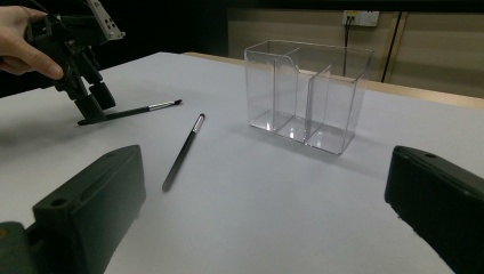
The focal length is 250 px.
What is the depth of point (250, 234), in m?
0.196
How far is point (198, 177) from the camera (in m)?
0.255
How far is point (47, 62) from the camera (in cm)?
28.3
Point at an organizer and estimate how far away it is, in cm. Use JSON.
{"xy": [306, 77], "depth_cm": 25.0}
